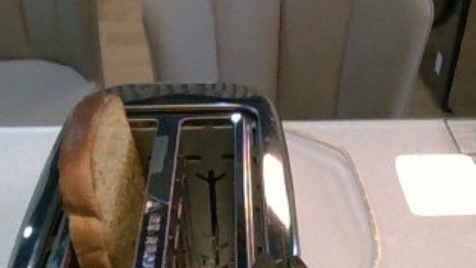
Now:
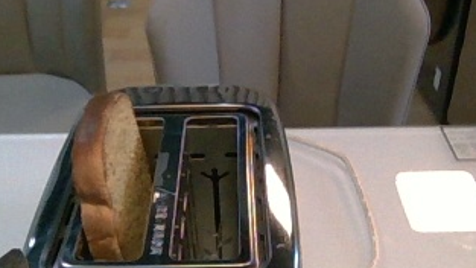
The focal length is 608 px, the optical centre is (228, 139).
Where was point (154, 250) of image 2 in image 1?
[145, 266]
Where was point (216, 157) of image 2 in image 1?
[213, 159]
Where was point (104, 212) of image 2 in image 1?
[93, 224]
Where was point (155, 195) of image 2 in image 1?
[148, 204]
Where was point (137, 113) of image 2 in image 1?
[129, 114]
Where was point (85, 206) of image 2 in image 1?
[73, 218]
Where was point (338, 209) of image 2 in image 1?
[339, 206]
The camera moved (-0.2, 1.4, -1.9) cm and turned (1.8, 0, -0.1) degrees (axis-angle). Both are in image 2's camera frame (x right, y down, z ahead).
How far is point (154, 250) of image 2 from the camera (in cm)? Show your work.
Same point in image 1: (145, 266)
Lens distortion: small
Corrected for the turn = (145, 266) rotated by (-1.8, 0, 0.1) degrees = (144, 286)
Disparity in y = 286 - 250 = 36 px
Pixels from centre = 286 - 139 = 147 px
Depth = (focal length × move down - pixels from centre × move ahead) / disparity = (608 × 1.4 - 147 × (-1.9)) / 36 = (851.2 - (-279.3)) / 36 = 1130.5 / 36 = 31.4 cm
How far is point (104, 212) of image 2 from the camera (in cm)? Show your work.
Same point in image 1: (93, 224)
Lens distortion: small
Corrected for the turn = (93, 224) rotated by (-1.8, 0, 0.1) degrees = (92, 243)
Disparity in y = 243 - 212 = 31 px
Pixels from centre = 243 - 139 = 104 px
Depth = (focal length × move down - pixels from centre × move ahead) / disparity = (608 × 1.4 - 104 × (-1.9)) / 31 = (851.2 - (-197.6)) / 31 = 1048.8 / 31 = 33.8 cm
